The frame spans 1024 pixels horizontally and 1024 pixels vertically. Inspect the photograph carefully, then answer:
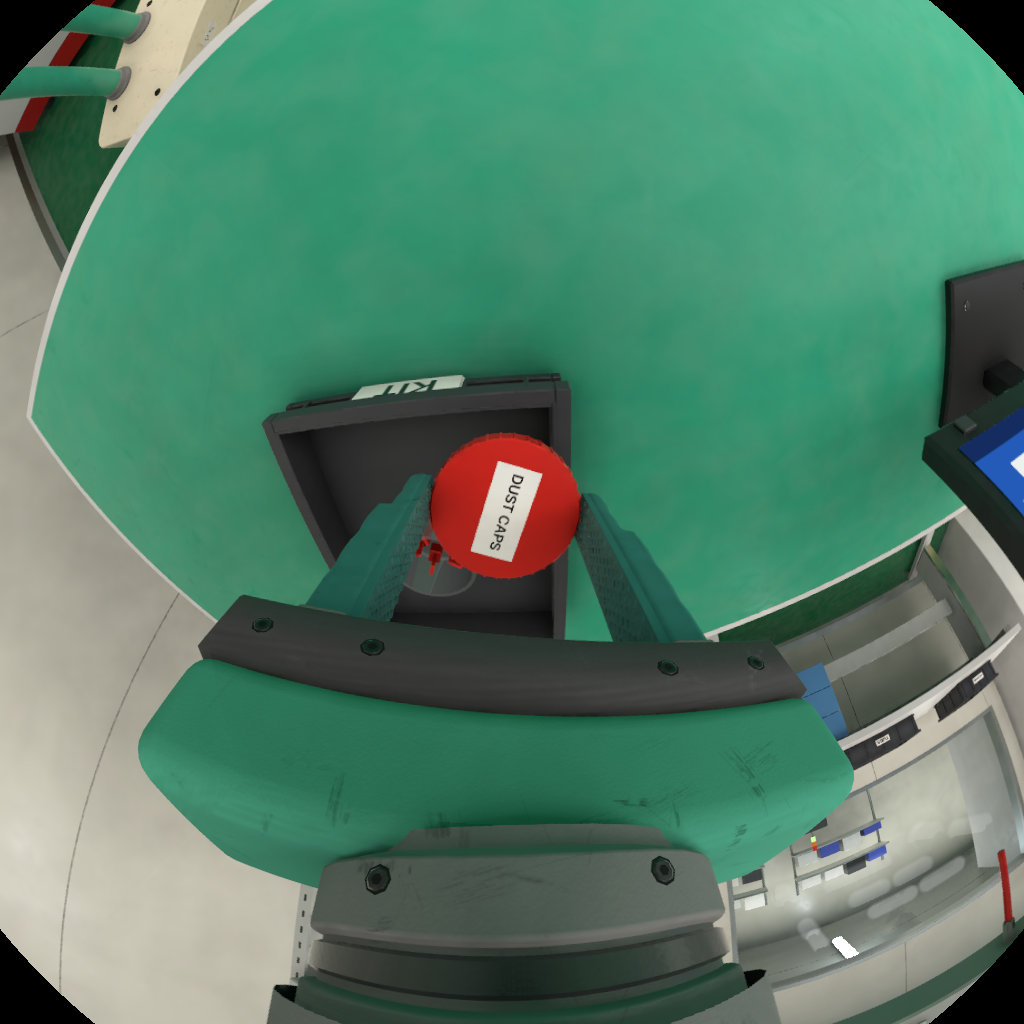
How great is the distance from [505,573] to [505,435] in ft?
0.24

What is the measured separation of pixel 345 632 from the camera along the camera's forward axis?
0.07 metres

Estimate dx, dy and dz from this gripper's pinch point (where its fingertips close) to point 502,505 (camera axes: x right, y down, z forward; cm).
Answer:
(-0.1, 0.1, -1.3)

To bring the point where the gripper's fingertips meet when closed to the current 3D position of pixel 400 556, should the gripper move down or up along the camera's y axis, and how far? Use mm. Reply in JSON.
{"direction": "down", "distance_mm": 19}

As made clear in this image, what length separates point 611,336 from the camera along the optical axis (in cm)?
22.7

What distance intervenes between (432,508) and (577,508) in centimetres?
7.2

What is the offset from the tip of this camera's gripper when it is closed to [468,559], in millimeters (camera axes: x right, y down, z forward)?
(-19, 29, -2)

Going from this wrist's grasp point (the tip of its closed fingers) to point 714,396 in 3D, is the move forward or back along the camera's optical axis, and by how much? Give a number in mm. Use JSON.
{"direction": "forward", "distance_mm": 40}

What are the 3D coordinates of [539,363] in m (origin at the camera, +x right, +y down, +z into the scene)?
(0.017, -0.094, 0.241)

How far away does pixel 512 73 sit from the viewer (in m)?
0.12

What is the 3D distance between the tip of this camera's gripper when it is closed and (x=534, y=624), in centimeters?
21.4

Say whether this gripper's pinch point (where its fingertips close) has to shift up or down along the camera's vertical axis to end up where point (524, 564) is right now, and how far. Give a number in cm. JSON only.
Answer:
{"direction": "down", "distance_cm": 3.1}

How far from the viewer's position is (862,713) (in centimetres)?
141.5

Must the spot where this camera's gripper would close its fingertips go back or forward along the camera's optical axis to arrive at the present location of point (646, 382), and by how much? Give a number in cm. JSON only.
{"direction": "forward", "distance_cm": 3.8}

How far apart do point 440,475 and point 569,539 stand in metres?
0.07

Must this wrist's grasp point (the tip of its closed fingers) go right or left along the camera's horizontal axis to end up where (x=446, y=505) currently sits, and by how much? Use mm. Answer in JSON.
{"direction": "left", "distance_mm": 29}

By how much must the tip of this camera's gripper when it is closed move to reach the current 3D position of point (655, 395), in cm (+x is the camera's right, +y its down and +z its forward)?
(10.1, -7.6, 4.3)

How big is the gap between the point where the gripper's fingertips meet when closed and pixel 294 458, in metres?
0.16

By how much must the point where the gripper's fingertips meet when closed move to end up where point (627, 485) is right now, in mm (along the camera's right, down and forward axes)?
(94, -17, 93)

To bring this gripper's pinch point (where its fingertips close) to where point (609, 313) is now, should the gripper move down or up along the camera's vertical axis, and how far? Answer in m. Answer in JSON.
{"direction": "up", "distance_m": 0.117}
